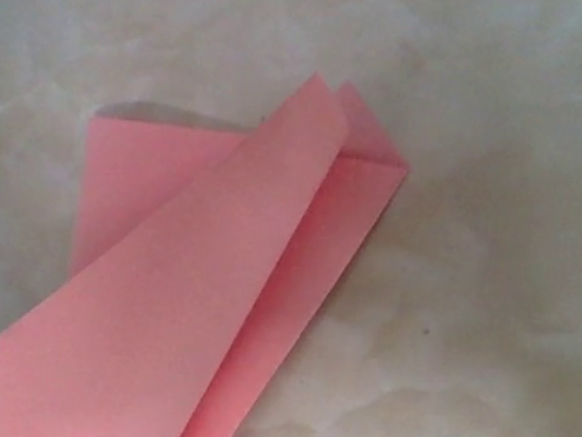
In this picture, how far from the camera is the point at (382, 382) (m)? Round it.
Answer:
0.11 m
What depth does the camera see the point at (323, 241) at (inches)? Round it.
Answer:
5 in
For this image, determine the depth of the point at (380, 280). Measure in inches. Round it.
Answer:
4 in
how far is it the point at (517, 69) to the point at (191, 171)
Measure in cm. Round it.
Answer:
7 cm
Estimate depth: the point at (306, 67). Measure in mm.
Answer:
121 mm
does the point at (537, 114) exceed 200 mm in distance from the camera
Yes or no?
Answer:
no
